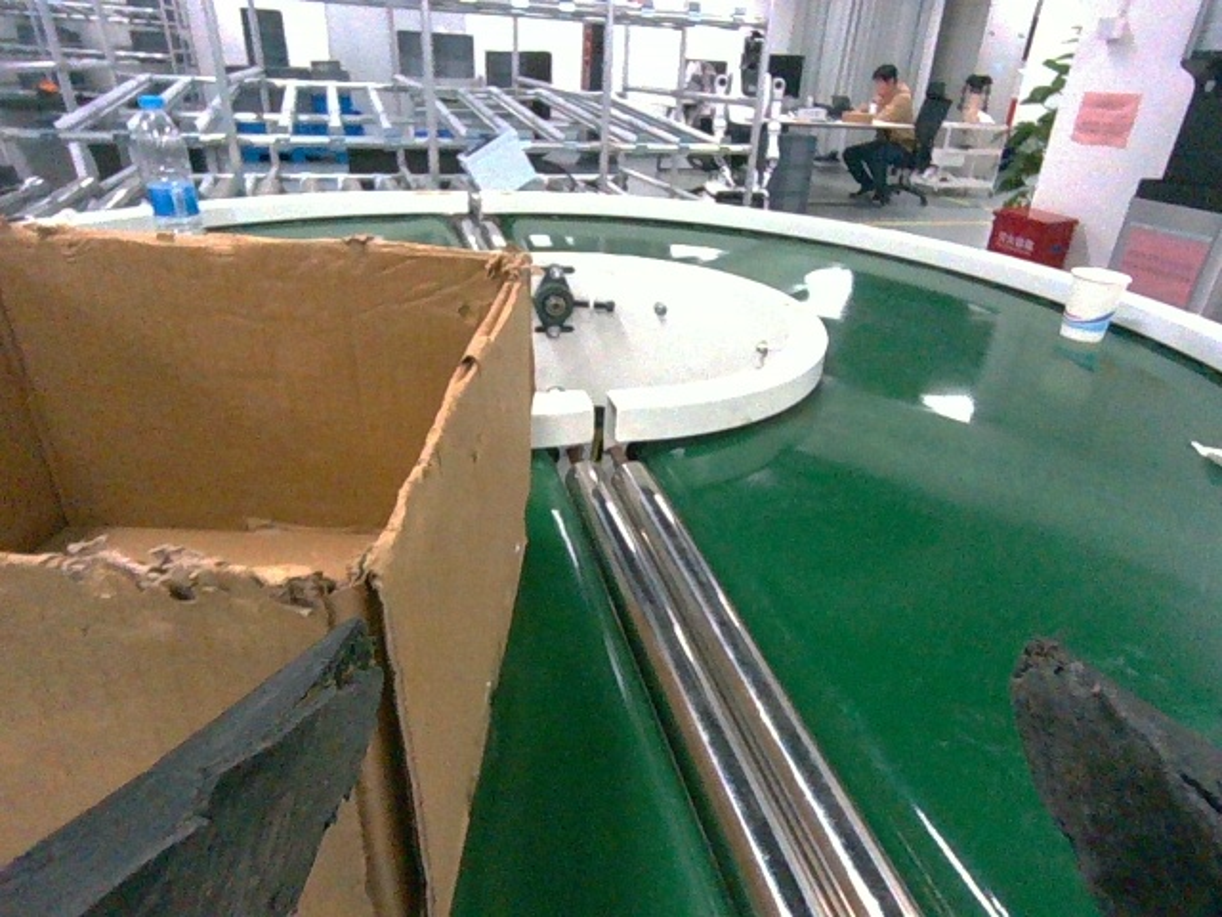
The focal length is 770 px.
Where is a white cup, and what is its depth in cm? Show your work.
Pixel: (1096, 291)
Opposite edges: (1088, 340), (1102, 269)
Size in pixels = √((1102 - 1088)² + (340 - 269)²) = 72 px
Actual size ≈ 9.8 cm
Distance from the camera = focal length × actual size / size in pixels = 770 × 9.8 / 72 = 104.8 cm
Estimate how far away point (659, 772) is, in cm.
37.8
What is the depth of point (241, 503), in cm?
50.3
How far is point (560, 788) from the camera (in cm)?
36.6
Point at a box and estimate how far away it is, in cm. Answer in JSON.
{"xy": [298, 415], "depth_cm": 47.2}
